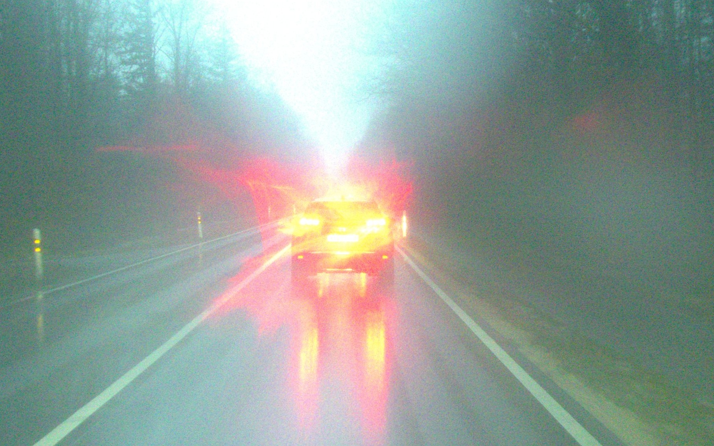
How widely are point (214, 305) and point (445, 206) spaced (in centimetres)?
560

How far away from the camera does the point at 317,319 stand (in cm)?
2236

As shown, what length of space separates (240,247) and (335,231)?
1557 millimetres

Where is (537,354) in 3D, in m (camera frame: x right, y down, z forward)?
(1.80, 1.31, 13.93)

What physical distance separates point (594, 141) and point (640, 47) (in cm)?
1200

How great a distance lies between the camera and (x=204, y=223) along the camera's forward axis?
185 feet

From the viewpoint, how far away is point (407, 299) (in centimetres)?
2243

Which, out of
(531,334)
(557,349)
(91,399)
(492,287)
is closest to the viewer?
(91,399)

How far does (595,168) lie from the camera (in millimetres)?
50028

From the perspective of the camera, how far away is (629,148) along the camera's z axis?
3991cm

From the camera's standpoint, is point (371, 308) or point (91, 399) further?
point (371, 308)

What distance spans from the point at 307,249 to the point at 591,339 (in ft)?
23.5

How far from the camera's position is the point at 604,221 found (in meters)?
45.6

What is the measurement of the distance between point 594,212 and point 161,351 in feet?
124

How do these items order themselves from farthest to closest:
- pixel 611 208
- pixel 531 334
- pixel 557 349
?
pixel 611 208
pixel 531 334
pixel 557 349

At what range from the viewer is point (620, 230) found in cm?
4000

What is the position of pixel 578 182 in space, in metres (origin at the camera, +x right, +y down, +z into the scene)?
(7.96, -1.47, 49.87)

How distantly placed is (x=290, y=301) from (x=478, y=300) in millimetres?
3337

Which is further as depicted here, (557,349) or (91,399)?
(557,349)

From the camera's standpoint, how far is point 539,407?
1040 centimetres

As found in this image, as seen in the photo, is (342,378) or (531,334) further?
(342,378)

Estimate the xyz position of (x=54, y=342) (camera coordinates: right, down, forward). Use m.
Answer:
(-5.94, 2.33, 27.37)

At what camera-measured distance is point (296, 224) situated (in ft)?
73.5
